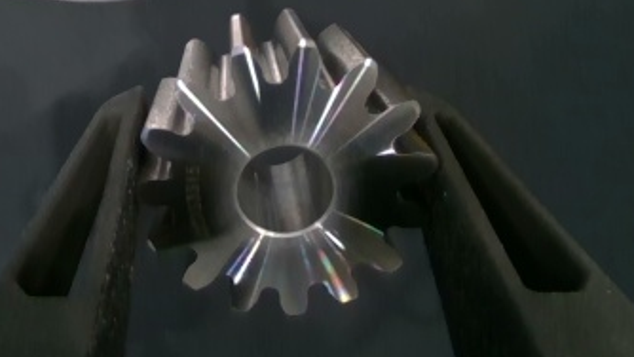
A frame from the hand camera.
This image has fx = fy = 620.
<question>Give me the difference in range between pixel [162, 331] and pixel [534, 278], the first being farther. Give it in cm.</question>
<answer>14 cm.</answer>
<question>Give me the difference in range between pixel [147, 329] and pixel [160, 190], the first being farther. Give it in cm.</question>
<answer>13 cm.</answer>
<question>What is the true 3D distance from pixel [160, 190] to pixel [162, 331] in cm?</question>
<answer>15 cm.</answer>
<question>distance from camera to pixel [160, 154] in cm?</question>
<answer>10 cm.</answer>
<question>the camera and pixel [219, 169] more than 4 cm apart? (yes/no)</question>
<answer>Yes.</answer>
